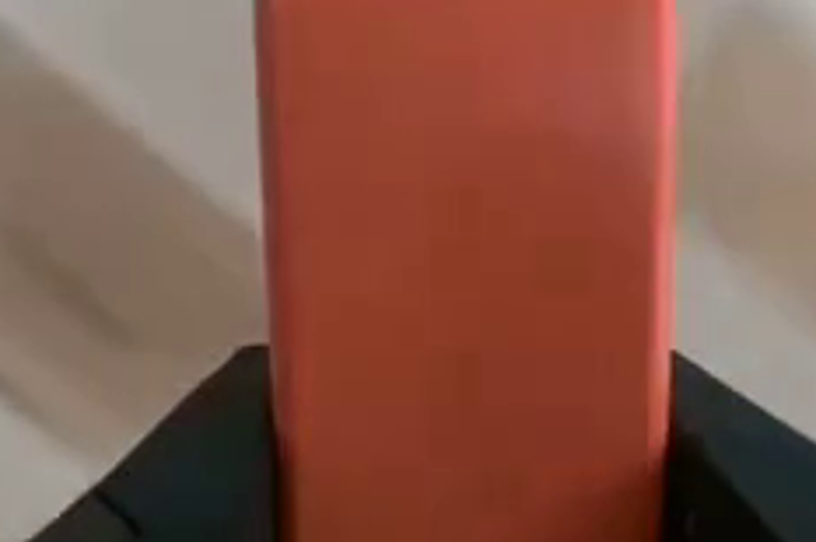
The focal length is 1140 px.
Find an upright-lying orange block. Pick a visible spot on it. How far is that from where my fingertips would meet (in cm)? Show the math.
Where the fingertips would meet: at (445, 392), depth ≈ 10.9 cm
Upright-lying orange block: at (464, 89), depth ≈ 7.7 cm
Forward = object depth - fingertip depth = 7.7 - 10.9 = -3.2 cm
Right of the fingertips ≈ -0.2 cm
Down from the fingertips ≈ -2.6 cm
Total distance = sqrt(forward^2 + right^2 + down^2) = sqrt((-3.2)^2 + (-0.2)^2 + (-2.6)^2) = 4.1 cm
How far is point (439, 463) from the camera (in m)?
0.081
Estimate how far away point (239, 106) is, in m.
0.173
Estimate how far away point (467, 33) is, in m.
0.076
